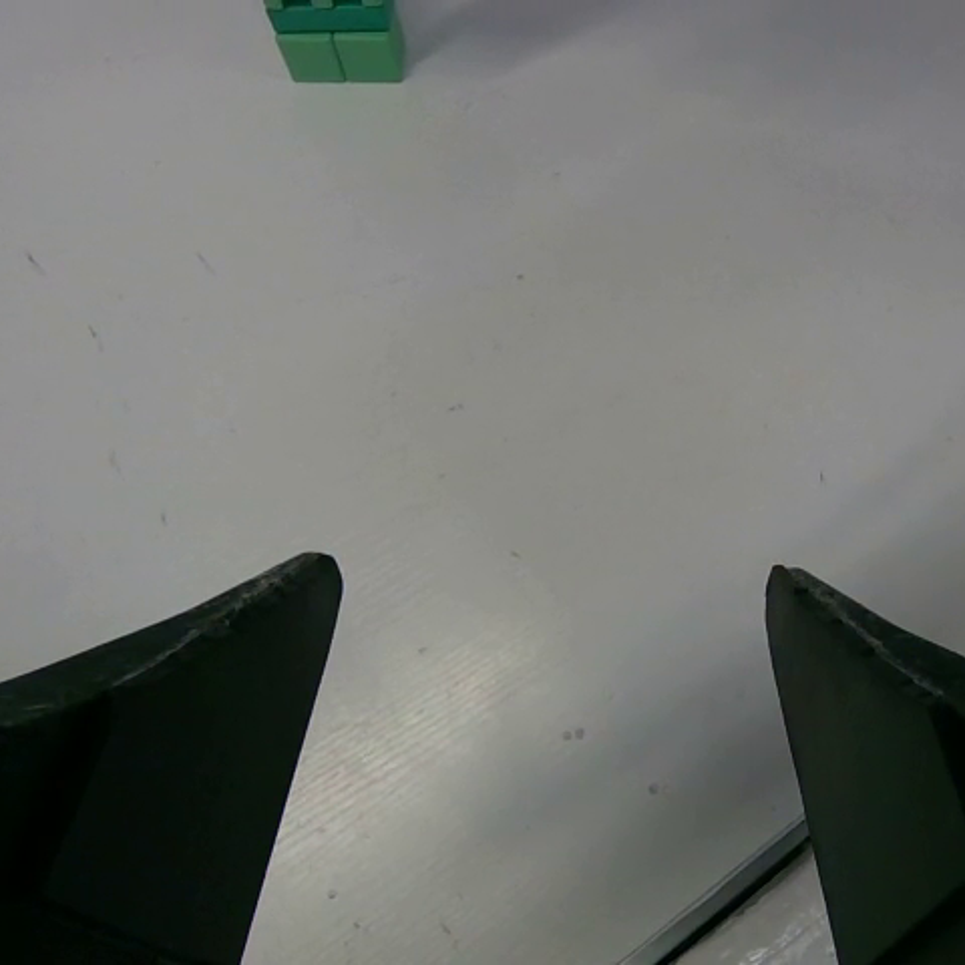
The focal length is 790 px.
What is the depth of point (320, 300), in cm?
39.2
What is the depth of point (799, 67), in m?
0.439
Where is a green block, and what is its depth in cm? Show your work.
Position in the image: (308, 51)
Opposite edges: (285, 59), (337, 57)
Span in the image = √((337 − 285)² + (59 − 57)²) = 52 px
Actual span ≈ 2.8 cm
Depth = focal length × actual span / span in the image = 790 × 2.8 / 52 = 42.5 cm
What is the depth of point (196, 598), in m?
0.352
